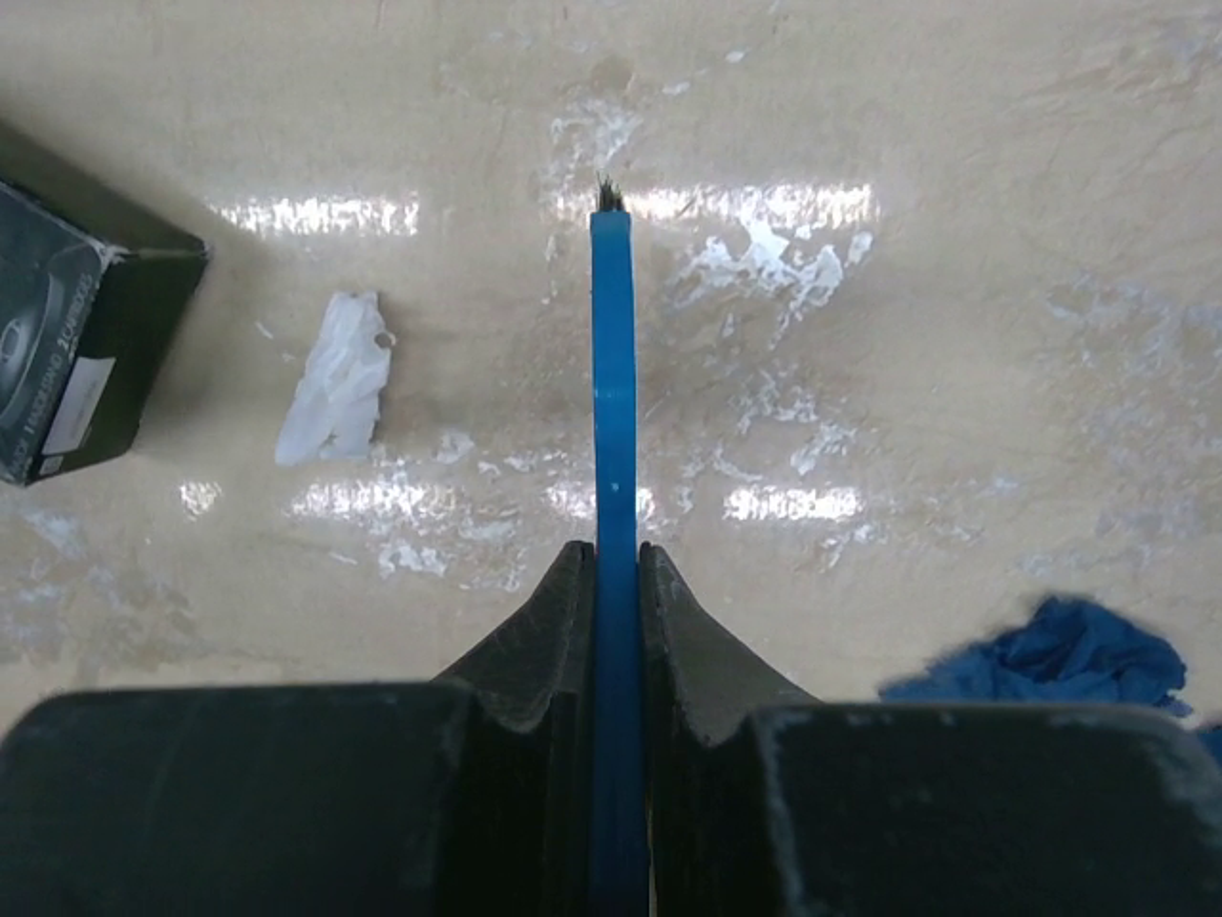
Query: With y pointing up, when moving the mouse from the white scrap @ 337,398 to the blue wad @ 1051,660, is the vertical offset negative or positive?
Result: negative
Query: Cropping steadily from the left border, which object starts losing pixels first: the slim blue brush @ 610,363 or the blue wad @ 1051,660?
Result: the slim blue brush
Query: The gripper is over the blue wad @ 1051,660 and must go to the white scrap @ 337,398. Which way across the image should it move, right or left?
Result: left
